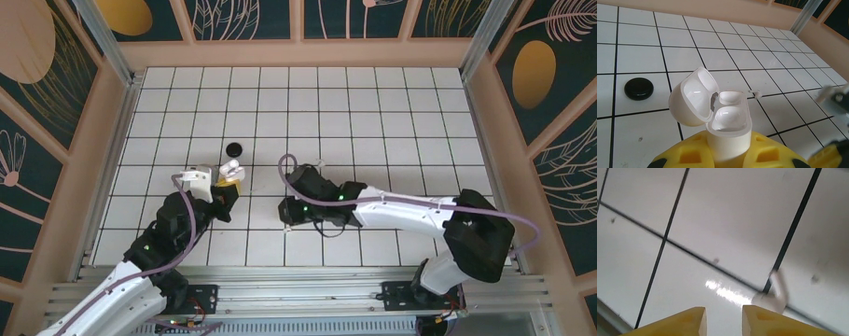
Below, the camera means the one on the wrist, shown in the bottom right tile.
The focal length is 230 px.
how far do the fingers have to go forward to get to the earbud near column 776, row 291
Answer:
About 0.060 m.
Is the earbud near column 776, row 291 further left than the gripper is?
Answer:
no
